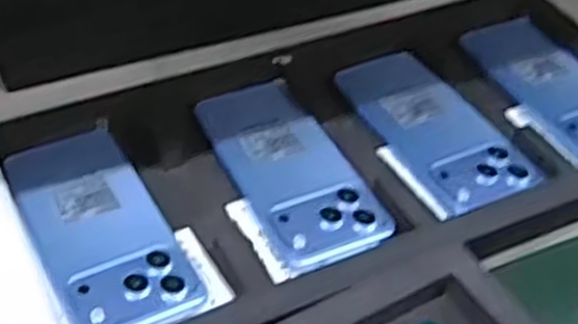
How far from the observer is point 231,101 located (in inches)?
22.63

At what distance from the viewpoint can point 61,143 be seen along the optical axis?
529 millimetres

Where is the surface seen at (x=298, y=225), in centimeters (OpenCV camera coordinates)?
(0.6, 3.9, 50.2)

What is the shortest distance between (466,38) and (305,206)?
0.222 metres

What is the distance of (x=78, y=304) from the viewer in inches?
17.39

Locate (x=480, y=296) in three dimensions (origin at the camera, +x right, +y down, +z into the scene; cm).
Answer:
(10.3, 7.2, 44.7)

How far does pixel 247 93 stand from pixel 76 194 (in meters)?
0.146

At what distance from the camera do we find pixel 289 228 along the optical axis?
50.0cm

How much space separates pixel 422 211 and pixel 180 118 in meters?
0.173

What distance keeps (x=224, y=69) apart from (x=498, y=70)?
0.208m

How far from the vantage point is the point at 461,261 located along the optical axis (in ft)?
1.525

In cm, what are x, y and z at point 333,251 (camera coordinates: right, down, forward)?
(2.6, 5.4, 49.7)

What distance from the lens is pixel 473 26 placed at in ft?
2.166

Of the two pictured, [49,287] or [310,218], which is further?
[310,218]

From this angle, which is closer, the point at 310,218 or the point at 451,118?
the point at 310,218

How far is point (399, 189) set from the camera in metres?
0.554

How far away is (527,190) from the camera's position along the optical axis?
1.789 ft

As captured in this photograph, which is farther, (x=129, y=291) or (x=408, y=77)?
(x=408, y=77)

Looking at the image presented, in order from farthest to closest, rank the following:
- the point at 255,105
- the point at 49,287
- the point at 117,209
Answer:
the point at 255,105, the point at 117,209, the point at 49,287

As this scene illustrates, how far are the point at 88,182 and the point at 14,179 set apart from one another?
0.151ft

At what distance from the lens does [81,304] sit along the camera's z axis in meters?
0.442

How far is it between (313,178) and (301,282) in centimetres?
8.0

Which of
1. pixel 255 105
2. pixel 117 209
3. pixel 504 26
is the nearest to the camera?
pixel 117 209
